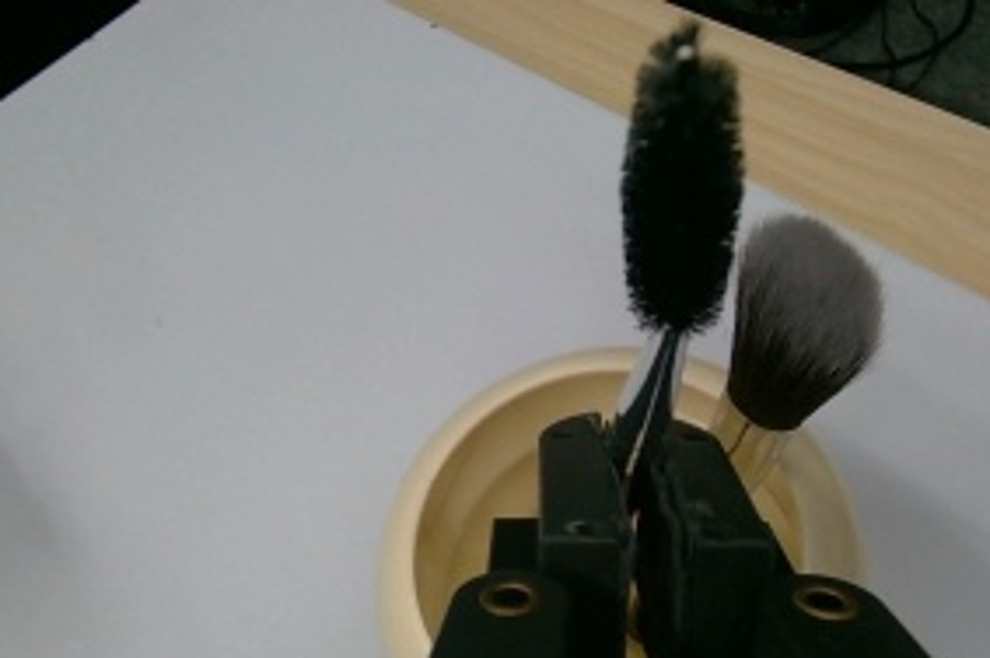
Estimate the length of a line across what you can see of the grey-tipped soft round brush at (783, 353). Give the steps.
Physical size ≈ 1.9 cm
Opposite edges: (733, 344), (860, 367)
Size in the image = √((860 − 733)² + (367 − 344)²) = 129 px
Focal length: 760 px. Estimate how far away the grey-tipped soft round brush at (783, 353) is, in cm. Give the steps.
Depth = focal length × physical size ÷ size in the image = 760 × 1.9 ÷ 129 = 11.2 cm
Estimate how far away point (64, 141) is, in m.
0.431
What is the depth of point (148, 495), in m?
0.305
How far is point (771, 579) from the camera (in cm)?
7.6
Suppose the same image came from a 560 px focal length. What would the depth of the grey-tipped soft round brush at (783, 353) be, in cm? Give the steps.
Depth = focal length × physical size ÷ size in the image = 560 × 1.9 ÷ 129 = 8.2 cm
